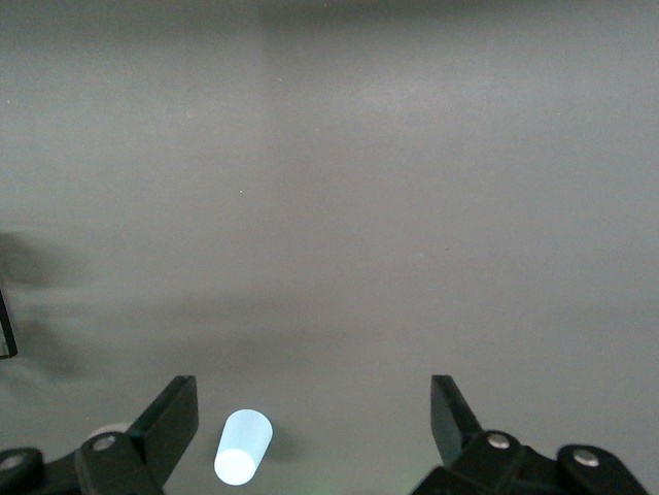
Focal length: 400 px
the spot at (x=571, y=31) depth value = 51 cm.
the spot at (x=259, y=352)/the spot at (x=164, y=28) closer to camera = The spot at (x=164, y=28).
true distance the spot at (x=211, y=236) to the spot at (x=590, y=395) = 62 cm.
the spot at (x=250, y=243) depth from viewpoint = 57 cm.
